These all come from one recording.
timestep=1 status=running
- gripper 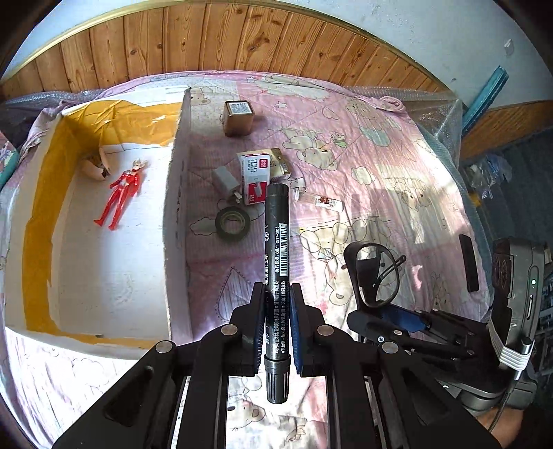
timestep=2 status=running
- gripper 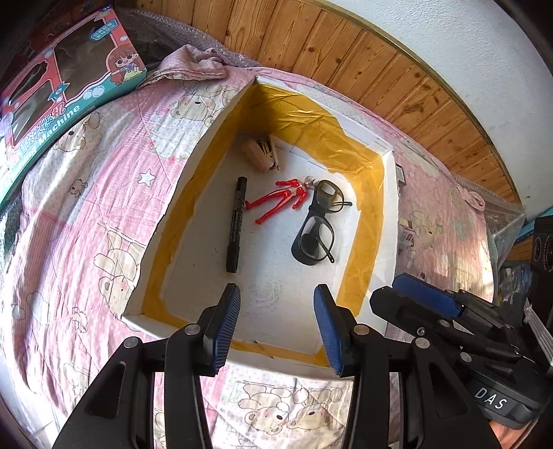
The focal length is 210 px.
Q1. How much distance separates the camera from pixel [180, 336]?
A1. about 72 millimeters

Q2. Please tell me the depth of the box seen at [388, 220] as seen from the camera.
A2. about 228 millimeters

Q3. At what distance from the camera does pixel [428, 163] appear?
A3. about 513 millimeters

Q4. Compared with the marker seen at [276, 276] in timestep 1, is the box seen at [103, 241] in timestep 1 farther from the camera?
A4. yes

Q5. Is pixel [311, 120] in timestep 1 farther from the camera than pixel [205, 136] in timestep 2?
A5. yes

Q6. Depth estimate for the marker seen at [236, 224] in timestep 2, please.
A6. about 271 millimeters

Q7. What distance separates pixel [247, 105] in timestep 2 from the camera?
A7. about 266 millimeters

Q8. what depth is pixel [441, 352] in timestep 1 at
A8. about 85 millimeters

